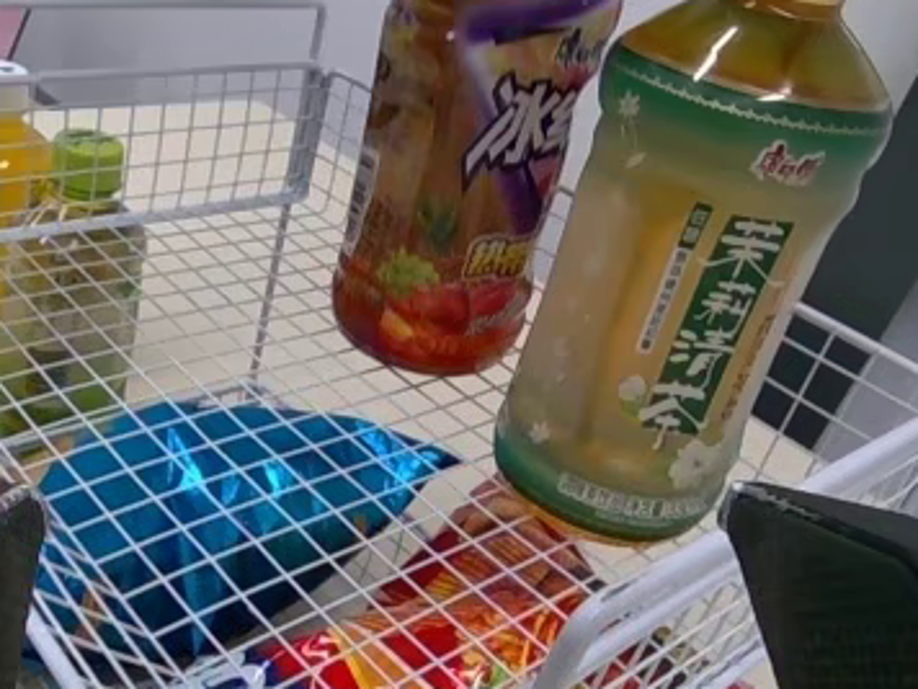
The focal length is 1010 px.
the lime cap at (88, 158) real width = 2.8 cm
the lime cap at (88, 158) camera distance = 38.8 cm
